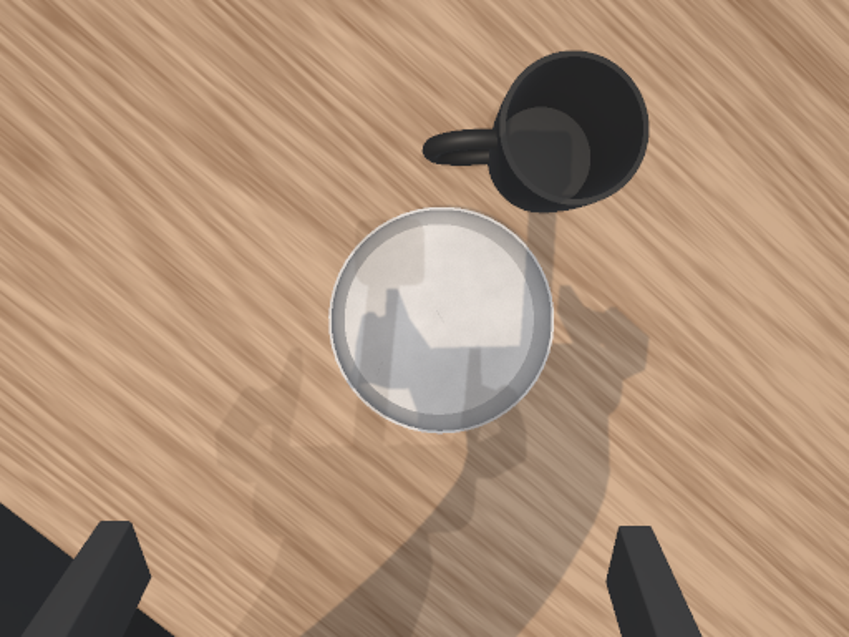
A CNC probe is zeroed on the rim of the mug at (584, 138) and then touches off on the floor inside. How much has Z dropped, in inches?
2.3

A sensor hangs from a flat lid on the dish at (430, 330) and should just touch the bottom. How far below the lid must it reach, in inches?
0.6

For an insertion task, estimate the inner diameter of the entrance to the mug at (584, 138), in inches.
2.7

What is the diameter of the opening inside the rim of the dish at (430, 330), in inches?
4.9

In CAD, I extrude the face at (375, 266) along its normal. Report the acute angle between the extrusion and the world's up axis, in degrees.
1

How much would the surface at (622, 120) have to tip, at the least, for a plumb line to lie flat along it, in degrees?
3

